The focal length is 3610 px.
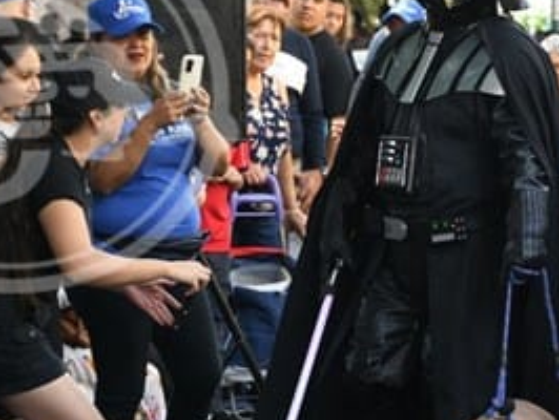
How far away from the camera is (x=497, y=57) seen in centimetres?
1224

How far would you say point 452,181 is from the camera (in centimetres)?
1231

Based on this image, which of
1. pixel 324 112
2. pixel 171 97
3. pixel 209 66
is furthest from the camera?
pixel 324 112

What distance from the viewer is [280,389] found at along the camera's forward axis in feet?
42.4

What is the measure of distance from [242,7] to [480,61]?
4.95 metres

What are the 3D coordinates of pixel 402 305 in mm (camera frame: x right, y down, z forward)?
(426, 331, 12497)

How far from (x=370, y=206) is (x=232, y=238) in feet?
18.1

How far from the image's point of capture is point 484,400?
12261mm

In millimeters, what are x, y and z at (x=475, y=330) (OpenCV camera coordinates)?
(668, 411, 12264)

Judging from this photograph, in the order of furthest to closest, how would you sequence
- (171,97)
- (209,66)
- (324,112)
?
(324,112) > (209,66) > (171,97)

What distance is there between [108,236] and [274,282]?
4991 mm

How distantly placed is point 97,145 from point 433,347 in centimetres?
136

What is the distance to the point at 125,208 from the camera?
1362 cm

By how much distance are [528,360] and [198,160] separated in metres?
2.15

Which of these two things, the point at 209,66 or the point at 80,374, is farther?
the point at 209,66

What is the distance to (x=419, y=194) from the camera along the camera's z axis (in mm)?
12334

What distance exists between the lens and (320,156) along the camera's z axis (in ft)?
65.1

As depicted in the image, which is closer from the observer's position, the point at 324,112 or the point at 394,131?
the point at 394,131

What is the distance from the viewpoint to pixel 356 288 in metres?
12.8

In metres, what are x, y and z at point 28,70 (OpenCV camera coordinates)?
(-0.84, -0.47, 12.04)

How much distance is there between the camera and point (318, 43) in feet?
68.5

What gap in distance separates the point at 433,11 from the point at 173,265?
1.35 metres
